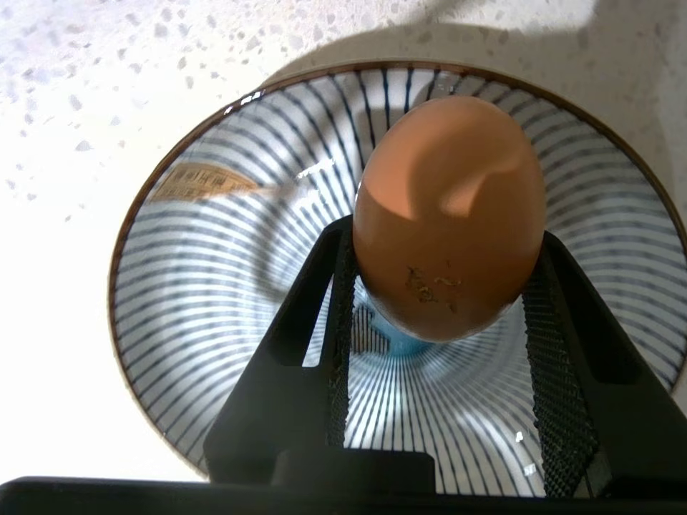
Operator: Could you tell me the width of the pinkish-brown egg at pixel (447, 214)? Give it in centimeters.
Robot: About 4.3 cm across.
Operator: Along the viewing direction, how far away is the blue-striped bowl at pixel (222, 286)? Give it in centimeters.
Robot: Estimated at 16.3 cm.
